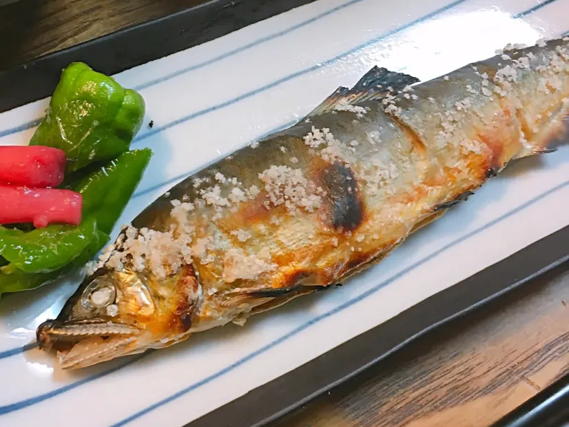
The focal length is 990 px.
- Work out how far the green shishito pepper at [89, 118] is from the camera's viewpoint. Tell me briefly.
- In this image, the depth of the green shishito pepper at [89, 118] is roughly 9.5in.
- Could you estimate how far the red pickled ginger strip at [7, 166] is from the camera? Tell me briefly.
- The red pickled ginger strip at [7, 166] lies at roughly 9.4in from the camera.
